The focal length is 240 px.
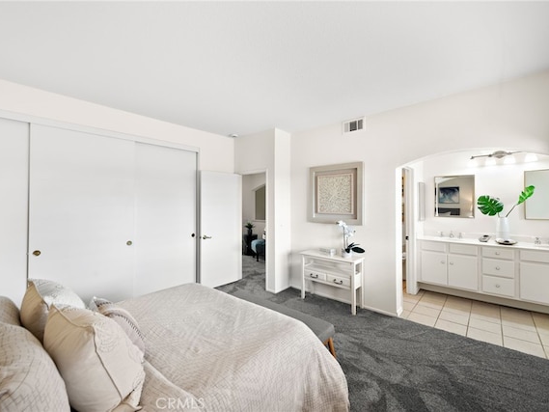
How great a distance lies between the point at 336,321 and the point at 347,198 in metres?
1.59

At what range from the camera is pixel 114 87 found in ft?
8.22

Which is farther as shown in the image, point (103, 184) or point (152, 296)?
point (103, 184)

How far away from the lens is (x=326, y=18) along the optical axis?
1.54 meters

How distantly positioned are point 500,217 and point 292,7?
387 centimetres

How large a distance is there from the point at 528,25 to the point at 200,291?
3.14 meters

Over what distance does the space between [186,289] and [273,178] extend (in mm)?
2077

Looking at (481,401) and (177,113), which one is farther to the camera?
(177,113)

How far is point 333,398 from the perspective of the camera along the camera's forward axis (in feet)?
4.78

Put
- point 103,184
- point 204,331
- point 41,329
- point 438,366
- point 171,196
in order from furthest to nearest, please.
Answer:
point 171,196, point 103,184, point 438,366, point 204,331, point 41,329

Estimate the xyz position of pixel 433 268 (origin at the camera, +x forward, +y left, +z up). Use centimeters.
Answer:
(362, -241, -95)

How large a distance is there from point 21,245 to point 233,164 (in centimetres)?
288

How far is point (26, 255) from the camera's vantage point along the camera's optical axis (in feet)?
8.09

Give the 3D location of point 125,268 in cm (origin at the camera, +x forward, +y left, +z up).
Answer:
(311, 187, -79)

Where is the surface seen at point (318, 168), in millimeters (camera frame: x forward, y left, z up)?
(3649, -675, 568)

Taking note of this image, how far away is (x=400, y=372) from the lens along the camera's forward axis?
1.95 m

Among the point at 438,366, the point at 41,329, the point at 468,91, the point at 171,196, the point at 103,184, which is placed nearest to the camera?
the point at 41,329

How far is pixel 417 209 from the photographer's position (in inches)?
147

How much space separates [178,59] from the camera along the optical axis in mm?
2021

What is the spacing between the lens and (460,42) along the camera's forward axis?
174cm

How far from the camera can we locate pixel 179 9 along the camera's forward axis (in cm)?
150

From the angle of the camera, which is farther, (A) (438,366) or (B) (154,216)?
(B) (154,216)

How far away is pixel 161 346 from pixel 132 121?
9.48ft
